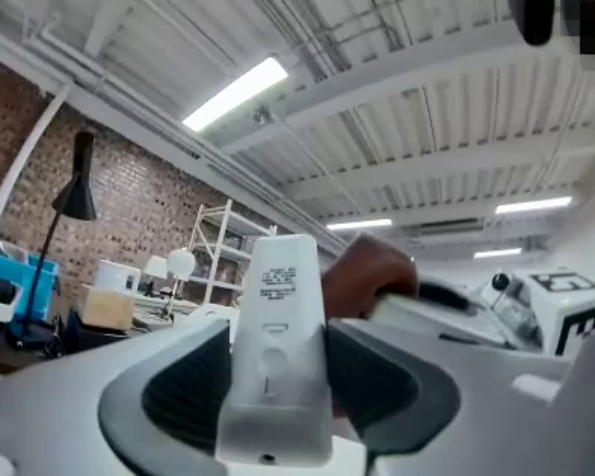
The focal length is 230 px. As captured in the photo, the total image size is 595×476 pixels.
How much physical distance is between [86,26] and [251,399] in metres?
3.09

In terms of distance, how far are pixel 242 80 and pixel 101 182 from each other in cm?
186.7

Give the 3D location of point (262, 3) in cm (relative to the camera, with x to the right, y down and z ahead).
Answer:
(-22.5, -180.2, 121.8)

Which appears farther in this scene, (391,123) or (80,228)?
(391,123)

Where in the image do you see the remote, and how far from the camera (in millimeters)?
(278, 336), 101 millimeters

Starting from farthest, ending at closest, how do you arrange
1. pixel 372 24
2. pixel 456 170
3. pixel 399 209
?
1. pixel 399 209
2. pixel 456 170
3. pixel 372 24

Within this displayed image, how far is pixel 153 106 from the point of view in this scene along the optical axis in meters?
1.88

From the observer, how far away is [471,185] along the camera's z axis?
3.28 meters

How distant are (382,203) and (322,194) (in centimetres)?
138.7

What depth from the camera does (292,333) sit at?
0.10 m

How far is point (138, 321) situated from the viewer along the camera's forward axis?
65.1 centimetres

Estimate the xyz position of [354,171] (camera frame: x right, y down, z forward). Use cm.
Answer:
(87.5, -99.6, 335.8)

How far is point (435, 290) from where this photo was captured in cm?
18.6

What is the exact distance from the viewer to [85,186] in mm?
438

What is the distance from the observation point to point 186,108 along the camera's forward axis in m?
2.36

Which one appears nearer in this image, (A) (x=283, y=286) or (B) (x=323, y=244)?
(A) (x=283, y=286)

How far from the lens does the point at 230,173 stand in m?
3.06

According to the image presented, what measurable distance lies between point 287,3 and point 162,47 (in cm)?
132.8
